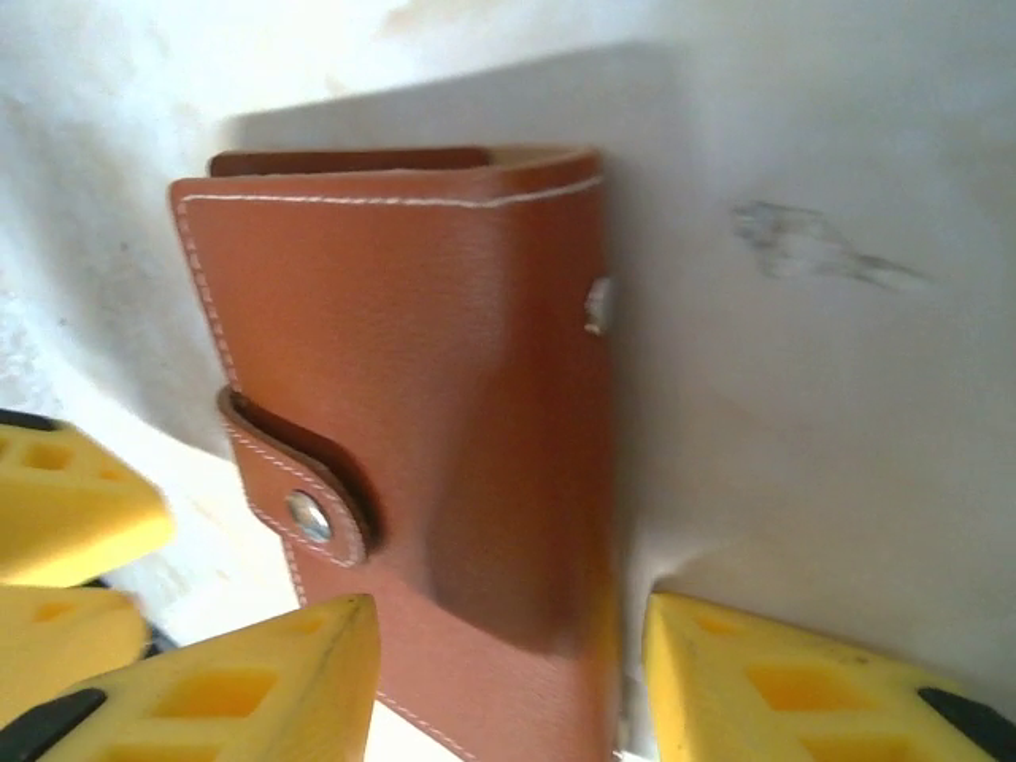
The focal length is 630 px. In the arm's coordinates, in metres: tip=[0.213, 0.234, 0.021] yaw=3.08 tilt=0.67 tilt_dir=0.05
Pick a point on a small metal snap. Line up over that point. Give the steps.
Small metal snap: pixel (305, 508)
Going straight down, the gripper lands at: (512, 623)
Error right in the image ≈ -0.036 m
Error up in the image ≈ 0.010 m
Image right, in the arm's axes = (cos(yaw), sin(yaw)) = (cos(3.08), sin(3.08)) = (-0.998, 0.062)
Image up, in the arm's axes = (-sin(yaw), cos(yaw)) = (-0.062, -0.998)
Move = error right × image right + error up × image up = -0.036 × (-0.998, 0.062) + 0.010 × (-0.062, -0.998) = (0.035, -0.012) m
Target = tip + move = (0.213, 0.234) + (0.035, -0.012) = (0.248, 0.222) m
Length of the move = √(0.035² + (-0.012)²) = 0.037 m
Lined up already (within 0.02 m)? 0.037 ≥ 0.02, so no
